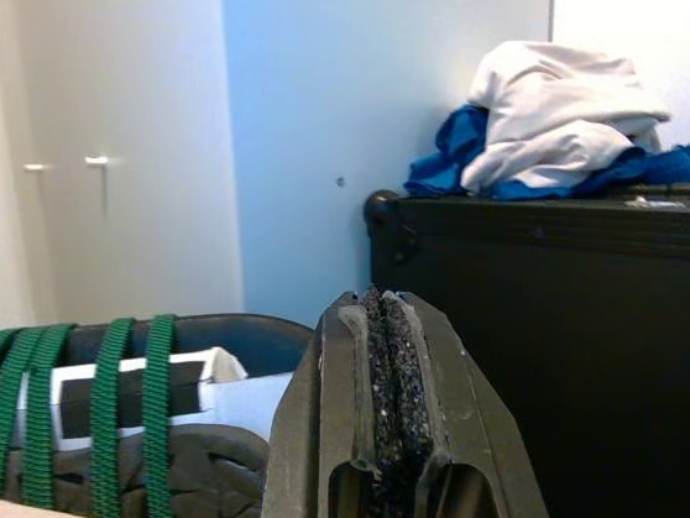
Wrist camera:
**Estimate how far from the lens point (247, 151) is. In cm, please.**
42.1 cm

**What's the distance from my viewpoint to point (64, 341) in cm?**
35.0 cm

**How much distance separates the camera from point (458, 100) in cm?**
59.8 cm

